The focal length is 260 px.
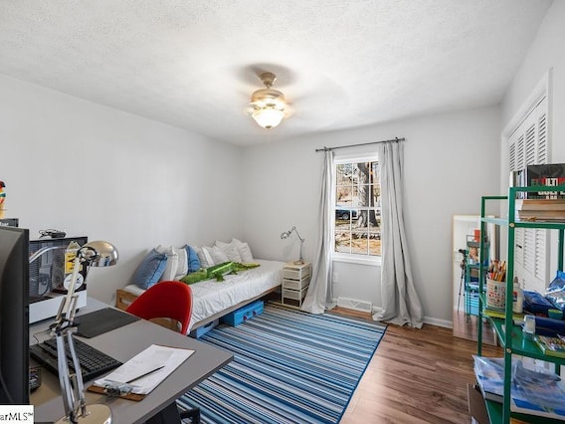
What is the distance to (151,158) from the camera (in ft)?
11.4

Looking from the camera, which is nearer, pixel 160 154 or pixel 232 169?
pixel 160 154

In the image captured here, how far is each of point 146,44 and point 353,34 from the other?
1441mm

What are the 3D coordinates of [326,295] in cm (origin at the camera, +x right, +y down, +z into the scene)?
(65, 121, 376)

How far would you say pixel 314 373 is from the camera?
2.27 meters

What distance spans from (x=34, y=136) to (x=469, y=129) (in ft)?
14.7

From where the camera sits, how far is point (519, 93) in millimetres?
2033

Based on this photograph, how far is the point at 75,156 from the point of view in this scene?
9.18ft

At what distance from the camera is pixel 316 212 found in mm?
3998

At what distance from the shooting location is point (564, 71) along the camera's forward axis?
1.30m

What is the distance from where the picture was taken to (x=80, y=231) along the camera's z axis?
282 centimetres

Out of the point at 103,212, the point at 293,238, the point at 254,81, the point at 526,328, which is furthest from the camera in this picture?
the point at 293,238

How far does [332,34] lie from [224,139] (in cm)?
297

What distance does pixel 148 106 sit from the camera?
303 centimetres

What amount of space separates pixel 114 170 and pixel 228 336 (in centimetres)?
230

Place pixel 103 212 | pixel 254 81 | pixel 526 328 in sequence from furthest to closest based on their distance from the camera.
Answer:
1. pixel 103 212
2. pixel 254 81
3. pixel 526 328

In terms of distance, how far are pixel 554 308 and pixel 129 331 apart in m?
2.04

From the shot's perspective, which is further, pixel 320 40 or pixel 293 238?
pixel 293 238

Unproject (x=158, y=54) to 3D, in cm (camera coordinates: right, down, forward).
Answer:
(-92, -119, 201)

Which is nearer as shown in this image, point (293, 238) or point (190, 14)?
point (190, 14)

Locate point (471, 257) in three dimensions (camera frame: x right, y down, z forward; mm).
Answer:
(2054, 489, 2719)

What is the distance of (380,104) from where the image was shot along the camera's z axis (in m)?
2.81

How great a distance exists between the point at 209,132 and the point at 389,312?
356 cm
